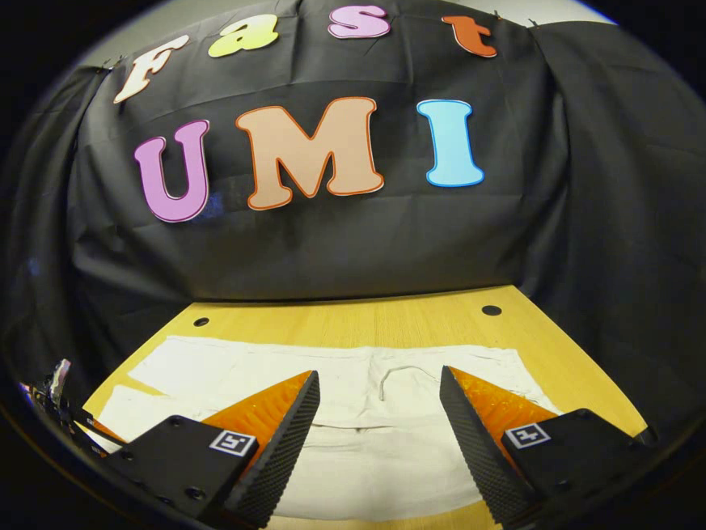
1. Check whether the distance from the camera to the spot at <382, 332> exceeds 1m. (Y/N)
N
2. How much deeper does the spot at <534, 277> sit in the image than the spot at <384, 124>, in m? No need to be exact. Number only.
0.14
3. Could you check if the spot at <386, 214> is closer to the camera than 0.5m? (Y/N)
N
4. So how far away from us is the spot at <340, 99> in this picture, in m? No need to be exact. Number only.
0.54
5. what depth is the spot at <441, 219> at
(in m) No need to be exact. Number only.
0.64
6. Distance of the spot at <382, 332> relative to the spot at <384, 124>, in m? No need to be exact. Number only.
0.58
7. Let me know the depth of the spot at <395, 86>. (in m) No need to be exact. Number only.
0.53
